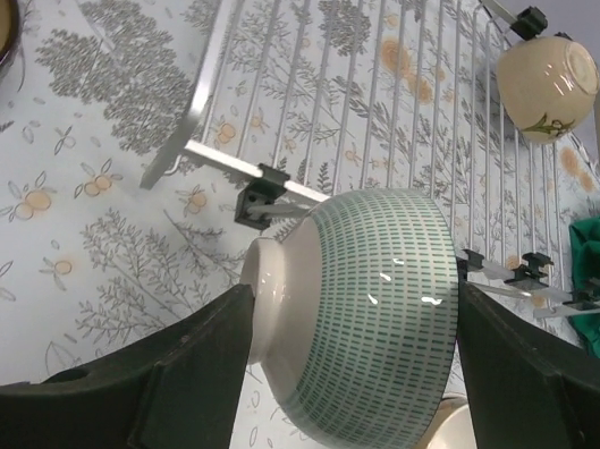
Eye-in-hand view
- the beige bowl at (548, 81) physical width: 98 mm
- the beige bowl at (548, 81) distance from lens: 441 mm
